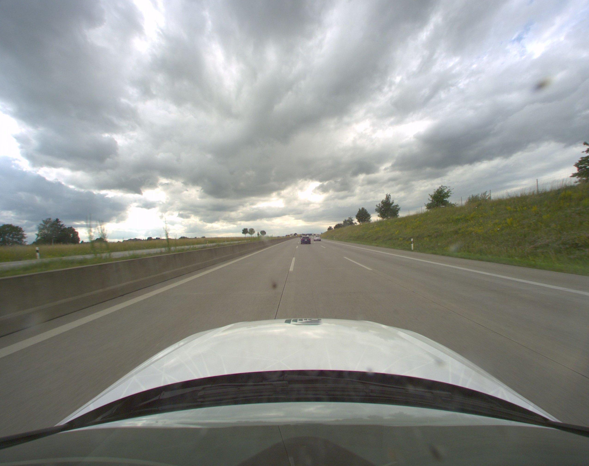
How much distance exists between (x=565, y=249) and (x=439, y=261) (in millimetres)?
6539

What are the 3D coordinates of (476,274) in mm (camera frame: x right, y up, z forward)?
(6552, -1473, 7878)

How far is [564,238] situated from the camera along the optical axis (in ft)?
38.5

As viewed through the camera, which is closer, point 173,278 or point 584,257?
point 173,278

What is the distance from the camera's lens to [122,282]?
20.5 feet

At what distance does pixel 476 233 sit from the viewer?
19.3 m

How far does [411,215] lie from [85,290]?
48.2m

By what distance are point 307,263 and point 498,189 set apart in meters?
26.3

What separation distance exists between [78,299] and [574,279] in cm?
1345

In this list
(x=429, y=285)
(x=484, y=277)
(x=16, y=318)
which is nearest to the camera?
(x=16, y=318)

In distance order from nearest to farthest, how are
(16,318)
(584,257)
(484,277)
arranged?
1. (16,318)
2. (484,277)
3. (584,257)

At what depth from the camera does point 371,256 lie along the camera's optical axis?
590 inches

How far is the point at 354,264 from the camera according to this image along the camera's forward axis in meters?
11.2

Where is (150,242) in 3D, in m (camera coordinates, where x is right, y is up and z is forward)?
(-27.84, -1.79, 44.18)

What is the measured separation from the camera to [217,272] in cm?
968

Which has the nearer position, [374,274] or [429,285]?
[429,285]

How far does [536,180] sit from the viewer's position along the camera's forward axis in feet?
67.8

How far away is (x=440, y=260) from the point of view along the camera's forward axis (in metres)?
12.3

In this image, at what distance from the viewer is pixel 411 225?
118 feet

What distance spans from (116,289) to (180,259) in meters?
3.34

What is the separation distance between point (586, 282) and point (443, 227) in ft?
71.2

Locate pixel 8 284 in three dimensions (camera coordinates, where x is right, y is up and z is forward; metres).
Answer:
(-4.81, -0.86, 3.91)

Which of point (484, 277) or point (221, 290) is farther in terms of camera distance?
point (484, 277)
